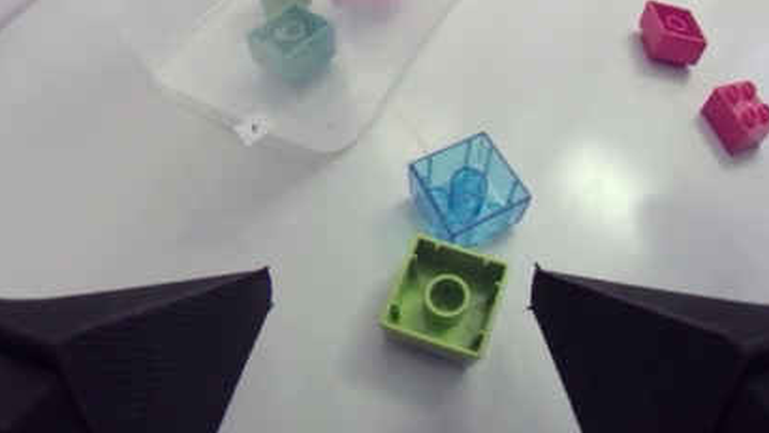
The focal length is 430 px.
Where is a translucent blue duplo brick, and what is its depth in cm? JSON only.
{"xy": [469, 191], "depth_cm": 14.5}
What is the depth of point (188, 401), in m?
0.063
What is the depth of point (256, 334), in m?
0.096
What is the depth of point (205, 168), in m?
0.178
